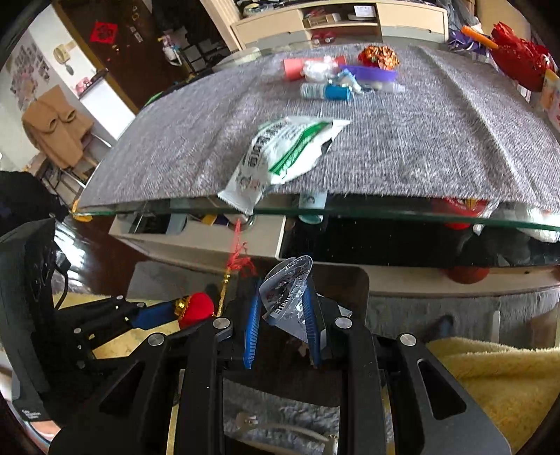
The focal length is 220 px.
1. Out of the blue tube near (327, 91) and the point near (292, 68), which is closer in? Answer in a sentence.
Checking the blue tube near (327, 91) against the point near (292, 68), the one with less depth is the blue tube.
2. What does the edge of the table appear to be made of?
It appears to be glass.
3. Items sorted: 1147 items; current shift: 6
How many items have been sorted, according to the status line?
1147 items.
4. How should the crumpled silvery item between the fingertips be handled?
With a gentle, light grip.
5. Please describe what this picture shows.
A black gripper with blue fingertips is positioned around a crumpled silvery item in front of a glass-edged table with a grey speckled surface, on which a white and green packet and several small colourful objects rest.
